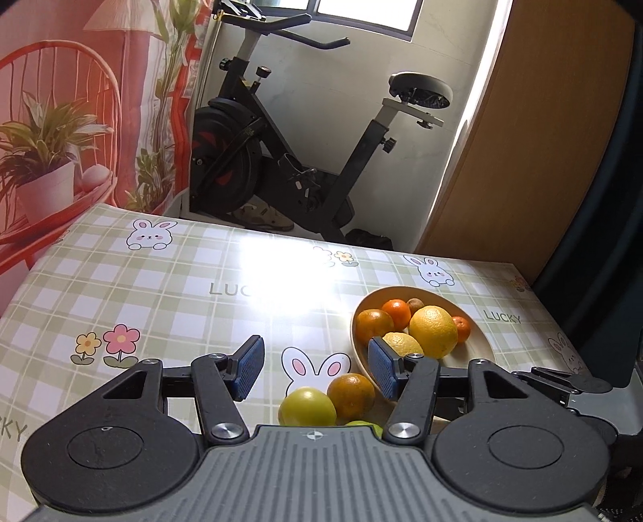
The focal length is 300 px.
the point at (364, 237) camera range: 50.6 in.
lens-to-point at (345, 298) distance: 14.9 in.
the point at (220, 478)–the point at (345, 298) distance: 13.4 in.
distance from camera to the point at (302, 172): 32.3 in.
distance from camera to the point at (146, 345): 10.0 in.
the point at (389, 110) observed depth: 31.4 in.
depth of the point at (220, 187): 44.9 in.
